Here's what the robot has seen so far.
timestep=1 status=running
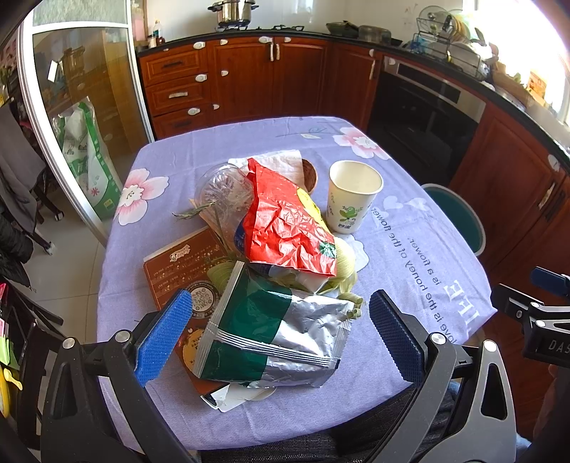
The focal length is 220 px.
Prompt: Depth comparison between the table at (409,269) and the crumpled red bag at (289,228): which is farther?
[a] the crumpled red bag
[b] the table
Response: b

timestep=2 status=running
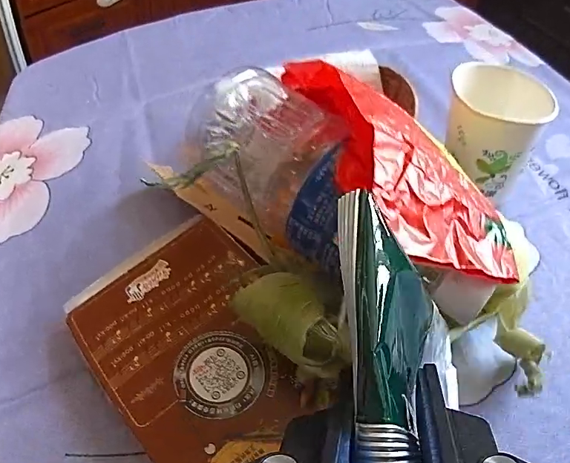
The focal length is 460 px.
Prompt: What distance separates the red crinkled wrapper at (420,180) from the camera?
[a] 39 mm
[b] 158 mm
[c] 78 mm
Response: b

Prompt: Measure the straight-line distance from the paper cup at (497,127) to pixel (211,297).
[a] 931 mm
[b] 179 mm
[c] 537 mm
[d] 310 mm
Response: b

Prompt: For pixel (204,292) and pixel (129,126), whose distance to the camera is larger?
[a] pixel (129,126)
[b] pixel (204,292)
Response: a

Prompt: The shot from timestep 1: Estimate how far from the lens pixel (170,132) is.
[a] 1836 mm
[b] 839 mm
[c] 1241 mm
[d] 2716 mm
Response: c

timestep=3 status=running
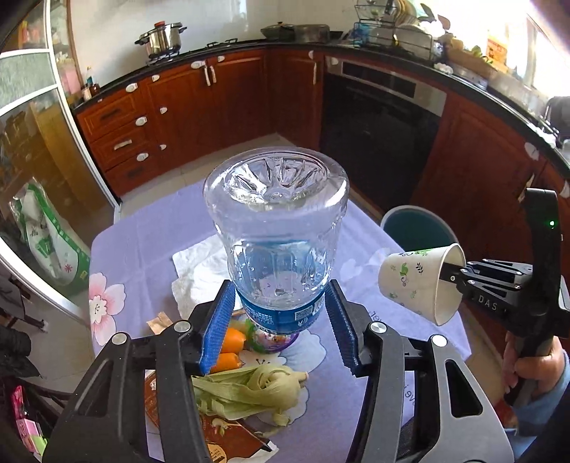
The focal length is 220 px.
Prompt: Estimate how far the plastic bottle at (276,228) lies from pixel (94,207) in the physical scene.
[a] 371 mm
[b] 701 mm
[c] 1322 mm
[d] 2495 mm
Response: c

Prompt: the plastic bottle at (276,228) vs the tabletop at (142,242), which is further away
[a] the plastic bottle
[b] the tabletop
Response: b

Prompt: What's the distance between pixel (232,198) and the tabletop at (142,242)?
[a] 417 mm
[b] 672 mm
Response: a

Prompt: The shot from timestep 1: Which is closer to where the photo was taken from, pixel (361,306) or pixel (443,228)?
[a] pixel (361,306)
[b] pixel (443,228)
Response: a

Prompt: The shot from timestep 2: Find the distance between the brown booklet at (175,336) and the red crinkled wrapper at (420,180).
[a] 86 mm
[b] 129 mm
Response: b

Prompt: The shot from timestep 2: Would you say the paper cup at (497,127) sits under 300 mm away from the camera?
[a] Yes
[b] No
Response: a

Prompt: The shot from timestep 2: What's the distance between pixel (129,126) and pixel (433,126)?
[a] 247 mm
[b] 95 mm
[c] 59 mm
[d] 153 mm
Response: a

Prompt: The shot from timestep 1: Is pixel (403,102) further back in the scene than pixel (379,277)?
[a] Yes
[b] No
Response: a

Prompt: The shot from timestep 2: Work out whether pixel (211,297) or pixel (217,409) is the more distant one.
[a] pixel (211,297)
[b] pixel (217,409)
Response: a

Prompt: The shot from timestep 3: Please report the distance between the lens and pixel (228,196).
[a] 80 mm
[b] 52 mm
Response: a

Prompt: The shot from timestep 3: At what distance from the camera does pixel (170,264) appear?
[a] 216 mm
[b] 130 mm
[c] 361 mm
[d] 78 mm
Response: c

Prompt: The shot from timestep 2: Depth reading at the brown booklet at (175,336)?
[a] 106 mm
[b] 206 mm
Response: b

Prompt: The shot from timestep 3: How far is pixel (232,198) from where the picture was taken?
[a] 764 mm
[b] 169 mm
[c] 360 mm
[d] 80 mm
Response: d

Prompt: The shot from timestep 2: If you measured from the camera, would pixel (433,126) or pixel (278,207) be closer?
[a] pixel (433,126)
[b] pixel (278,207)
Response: b

